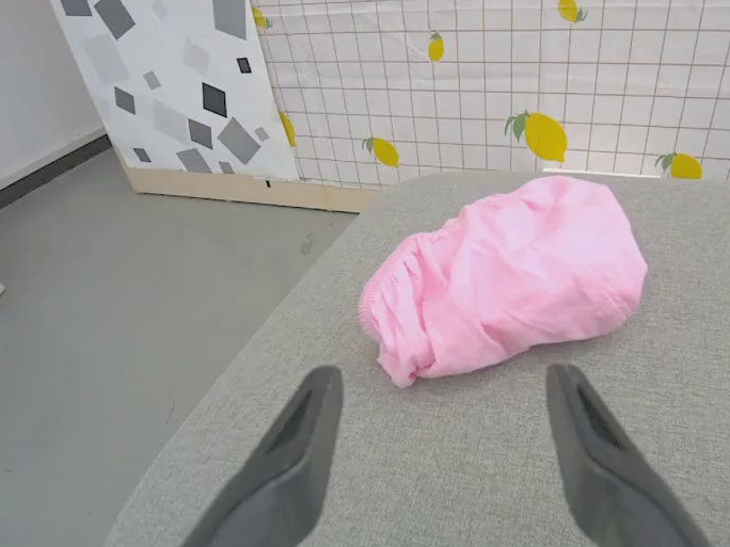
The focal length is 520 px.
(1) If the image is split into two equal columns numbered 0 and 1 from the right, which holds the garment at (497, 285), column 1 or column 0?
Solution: column 0
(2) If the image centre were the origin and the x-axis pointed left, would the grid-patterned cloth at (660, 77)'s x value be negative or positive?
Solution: negative
